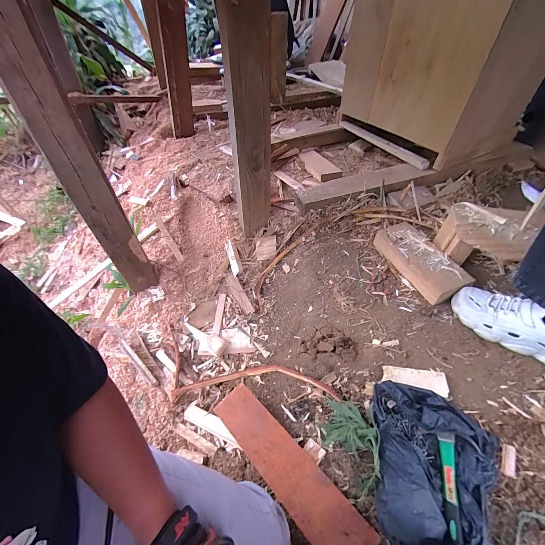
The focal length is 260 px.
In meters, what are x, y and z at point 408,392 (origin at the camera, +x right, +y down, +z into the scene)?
(0.292, 0.256, 0.559)

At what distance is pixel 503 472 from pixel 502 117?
1.193m

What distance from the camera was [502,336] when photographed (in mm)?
596

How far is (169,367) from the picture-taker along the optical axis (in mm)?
806

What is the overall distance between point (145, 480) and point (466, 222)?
881mm

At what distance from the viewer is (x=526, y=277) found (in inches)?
21.95

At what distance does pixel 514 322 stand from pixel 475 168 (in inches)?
30.28

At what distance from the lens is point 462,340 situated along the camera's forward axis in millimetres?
634

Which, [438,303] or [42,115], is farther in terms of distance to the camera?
[438,303]

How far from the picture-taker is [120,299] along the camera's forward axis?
3.324 feet

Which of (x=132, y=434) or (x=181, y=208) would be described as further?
(x=181, y=208)

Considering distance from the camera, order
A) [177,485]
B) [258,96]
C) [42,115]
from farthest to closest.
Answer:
[258,96] → [42,115] → [177,485]

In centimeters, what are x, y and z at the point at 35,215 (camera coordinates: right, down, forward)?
(-179.6, -43.4, 198.0)

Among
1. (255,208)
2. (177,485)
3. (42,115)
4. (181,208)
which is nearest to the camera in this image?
(177,485)

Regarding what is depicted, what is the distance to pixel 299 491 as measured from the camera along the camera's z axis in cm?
50.3

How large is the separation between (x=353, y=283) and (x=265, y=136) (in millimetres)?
499

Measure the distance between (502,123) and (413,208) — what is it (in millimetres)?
565

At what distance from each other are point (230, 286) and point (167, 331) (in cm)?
24.9

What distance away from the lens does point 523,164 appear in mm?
1076

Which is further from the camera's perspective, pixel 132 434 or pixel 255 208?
pixel 255 208

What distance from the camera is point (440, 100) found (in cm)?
91.7

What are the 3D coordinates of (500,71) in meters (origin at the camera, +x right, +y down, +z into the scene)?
(0.742, -0.652, 0.848)

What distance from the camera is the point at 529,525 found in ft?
1.364
